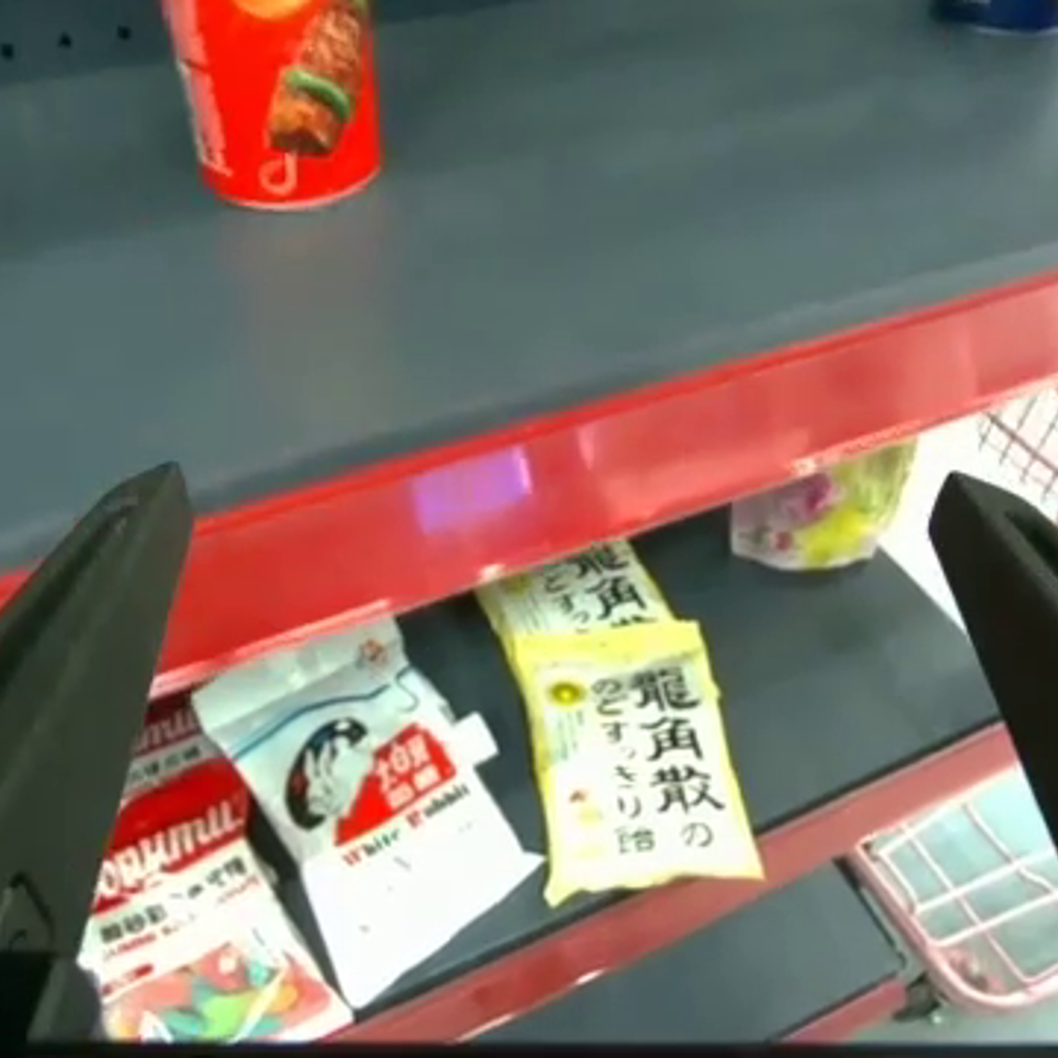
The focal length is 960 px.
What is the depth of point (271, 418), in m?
0.254
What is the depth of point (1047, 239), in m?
0.310
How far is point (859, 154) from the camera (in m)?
0.356
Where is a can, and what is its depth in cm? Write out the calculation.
Pixel: (271, 54)
Opposite edges: (189, 104), (374, 104)
Size in pixels = 374 - 189 = 185 px
Actual size ≈ 6.2 cm
Distance from the camera = focal length * actual size / size in pixels = 960 * 6.2 / 185 = 32.2 cm
